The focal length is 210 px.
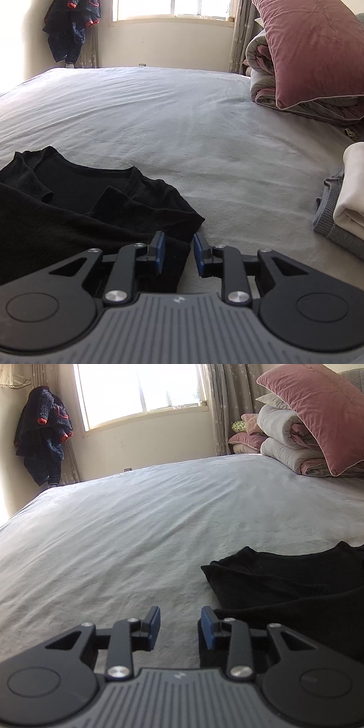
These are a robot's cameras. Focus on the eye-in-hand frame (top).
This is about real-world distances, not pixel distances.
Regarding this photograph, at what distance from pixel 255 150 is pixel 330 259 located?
23.6 centimetres

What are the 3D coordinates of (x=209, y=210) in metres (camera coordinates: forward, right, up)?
(0.247, 0.032, -0.035)

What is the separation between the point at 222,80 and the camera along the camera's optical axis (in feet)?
2.980

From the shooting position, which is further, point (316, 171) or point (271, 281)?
point (316, 171)

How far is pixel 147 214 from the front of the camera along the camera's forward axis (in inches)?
7.84

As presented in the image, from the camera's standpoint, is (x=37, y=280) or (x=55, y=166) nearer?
(x=37, y=280)

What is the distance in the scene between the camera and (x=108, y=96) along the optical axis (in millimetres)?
614

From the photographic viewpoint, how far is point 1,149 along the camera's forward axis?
34.4cm

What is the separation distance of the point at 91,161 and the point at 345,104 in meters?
0.784

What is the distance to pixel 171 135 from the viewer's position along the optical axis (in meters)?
0.401

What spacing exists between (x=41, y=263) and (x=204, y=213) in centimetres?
18.6

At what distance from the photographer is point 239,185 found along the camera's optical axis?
0.939 feet

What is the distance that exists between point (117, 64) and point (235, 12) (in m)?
1.472

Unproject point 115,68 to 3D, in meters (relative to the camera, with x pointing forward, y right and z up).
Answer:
(1.147, -0.420, 0.728)

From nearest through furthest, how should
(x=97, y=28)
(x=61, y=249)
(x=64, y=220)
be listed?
(x=61, y=249), (x=64, y=220), (x=97, y=28)

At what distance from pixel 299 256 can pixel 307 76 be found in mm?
449

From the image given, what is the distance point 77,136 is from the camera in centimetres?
38.6

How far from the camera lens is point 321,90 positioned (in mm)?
404

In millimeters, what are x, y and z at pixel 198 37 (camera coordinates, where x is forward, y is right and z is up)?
(1819, 180, 1524)

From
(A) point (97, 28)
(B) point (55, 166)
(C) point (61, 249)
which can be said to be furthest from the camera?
(A) point (97, 28)

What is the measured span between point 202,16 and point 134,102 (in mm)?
1994

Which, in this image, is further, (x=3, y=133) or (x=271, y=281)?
(x=3, y=133)

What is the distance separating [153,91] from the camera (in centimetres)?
66.6
